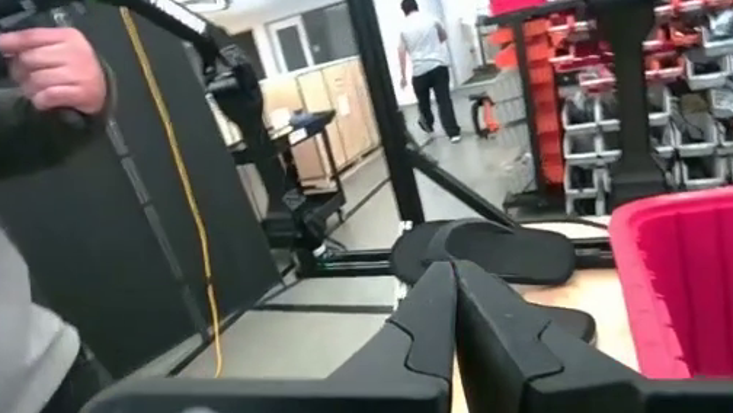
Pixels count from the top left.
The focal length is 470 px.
What depth does the camera see pixel (192, 115) at? Give it in feet.
Approximately 8.4 feet
How far is pixel (575, 310) from where the picture was taken? Give it in feet.
Approximately 2.0 feet
Checking: how far is pixel (119, 374) from my camera right now? Give it in feet.
Approximately 7.5 feet
Let me check the distance from pixel (204, 198) to pixel (368, 63). Give it in feet.
Approximately 6.8 feet
depth of pixel (111, 134)
Give it in feet.
Approximately 7.4 feet
Camera-to-pixel (368, 63) range? Give it in feet.
Approximately 2.3 feet
What's the camera's distance to pixel (599, 112)? Give it in feet.
Approximately 6.8 feet
what is distance of pixel (204, 198) to the camera
Give it in feet.
Approximately 8.5 feet
